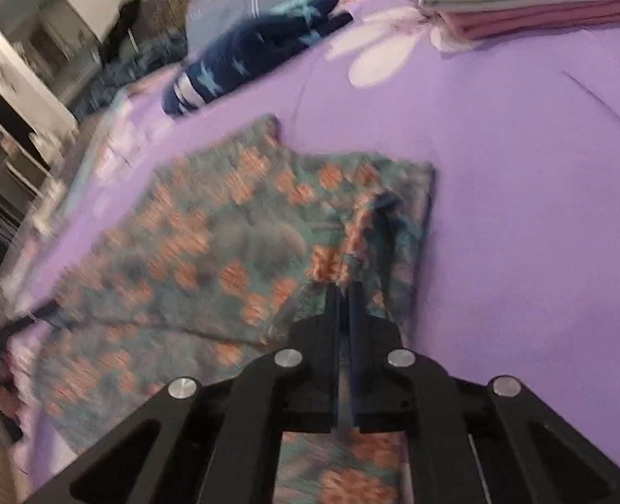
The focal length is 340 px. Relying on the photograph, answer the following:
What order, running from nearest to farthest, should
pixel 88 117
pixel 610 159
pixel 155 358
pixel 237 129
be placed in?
pixel 610 159 < pixel 155 358 < pixel 237 129 < pixel 88 117

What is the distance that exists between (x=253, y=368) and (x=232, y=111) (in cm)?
34.1

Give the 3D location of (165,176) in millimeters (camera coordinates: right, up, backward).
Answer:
(-169, 83, -362)

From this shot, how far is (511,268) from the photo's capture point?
112mm

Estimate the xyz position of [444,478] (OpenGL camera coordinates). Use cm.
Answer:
(2.1, -4.0, -4.5)

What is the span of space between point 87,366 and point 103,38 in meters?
1.65

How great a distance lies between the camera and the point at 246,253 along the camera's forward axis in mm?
195

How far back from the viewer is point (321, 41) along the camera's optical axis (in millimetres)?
369

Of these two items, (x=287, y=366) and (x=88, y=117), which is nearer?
(x=287, y=366)

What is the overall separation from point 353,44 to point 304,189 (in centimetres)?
18.2

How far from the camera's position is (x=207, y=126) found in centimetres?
37.6

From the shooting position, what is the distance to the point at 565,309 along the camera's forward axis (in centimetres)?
9.2

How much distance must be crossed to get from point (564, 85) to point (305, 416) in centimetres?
19.5

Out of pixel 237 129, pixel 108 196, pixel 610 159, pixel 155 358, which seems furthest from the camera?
pixel 108 196

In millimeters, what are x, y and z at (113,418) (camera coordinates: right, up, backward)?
(-143, -125, -195)

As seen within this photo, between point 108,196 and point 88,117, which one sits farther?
point 88,117

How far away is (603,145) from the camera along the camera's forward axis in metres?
0.10

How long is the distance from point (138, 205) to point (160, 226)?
10.3 cm

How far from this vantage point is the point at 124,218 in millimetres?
379

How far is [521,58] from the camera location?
0.509 feet

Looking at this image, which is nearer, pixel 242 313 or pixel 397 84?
pixel 242 313

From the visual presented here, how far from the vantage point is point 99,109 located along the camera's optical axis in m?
0.98

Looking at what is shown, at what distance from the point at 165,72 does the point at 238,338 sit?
85.8cm
